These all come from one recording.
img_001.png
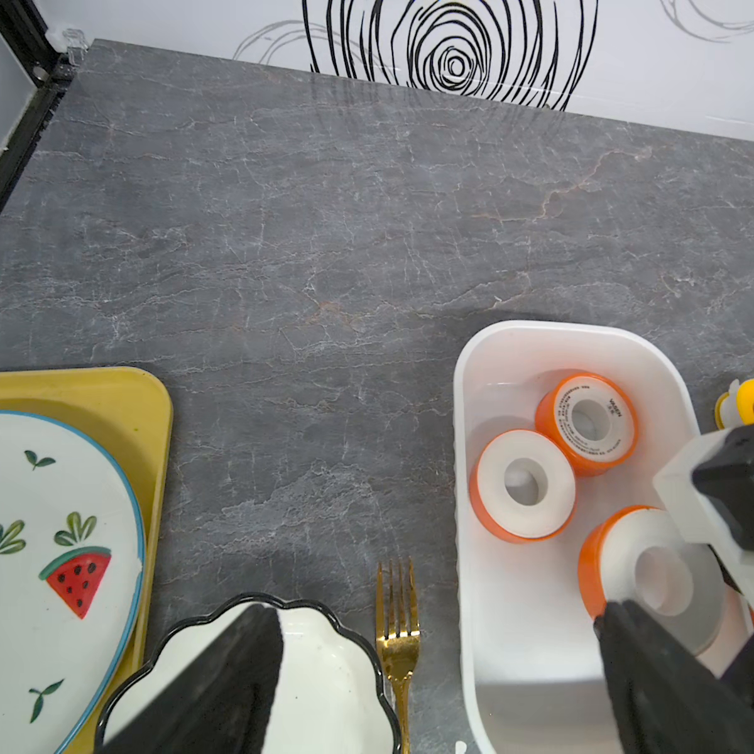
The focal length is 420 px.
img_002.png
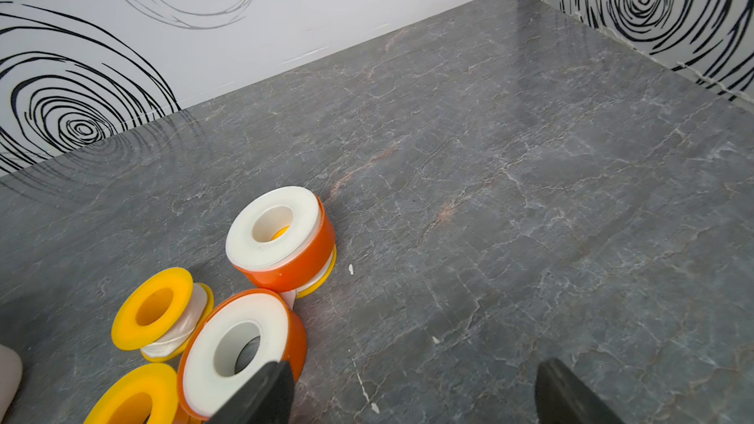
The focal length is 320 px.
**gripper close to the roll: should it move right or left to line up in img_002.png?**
Left.

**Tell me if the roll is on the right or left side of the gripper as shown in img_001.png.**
Right.

